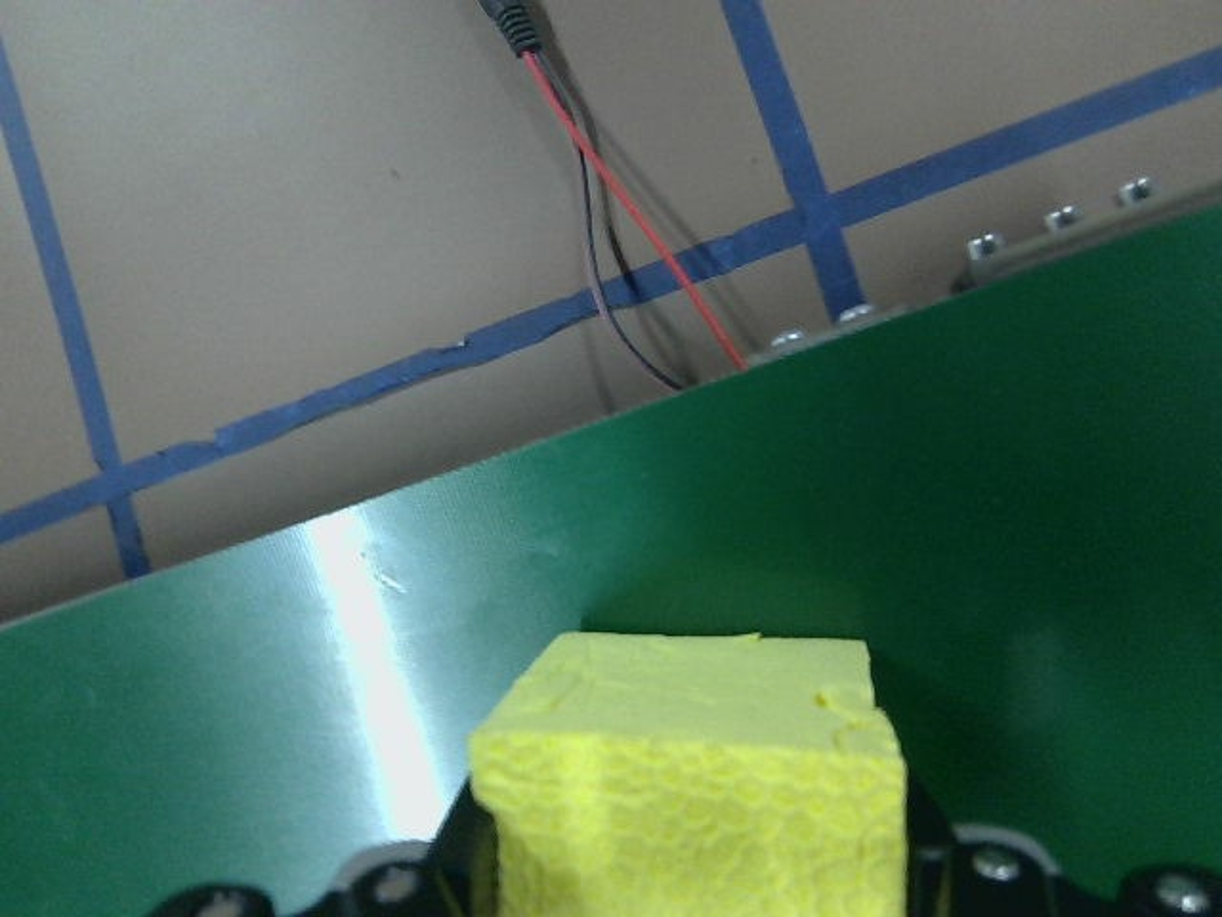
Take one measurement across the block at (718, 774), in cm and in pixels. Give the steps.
Physical size ≈ 6.2 cm
Edge pixels: (472, 774), (904, 774)
Apparent size = 904 - 472 = 432 px
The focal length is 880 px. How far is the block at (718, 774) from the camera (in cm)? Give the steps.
Distance = focal length * physical size / apparent size = 880 * 6.2 / 432 = 12.6 cm
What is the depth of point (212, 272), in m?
0.285
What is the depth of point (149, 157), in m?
0.291
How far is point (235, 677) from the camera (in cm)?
20.7
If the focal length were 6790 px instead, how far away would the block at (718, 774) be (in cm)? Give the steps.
Distance = focal length * physical size / apparent size = 6790 * 6.2 / 432 = 97.4 cm
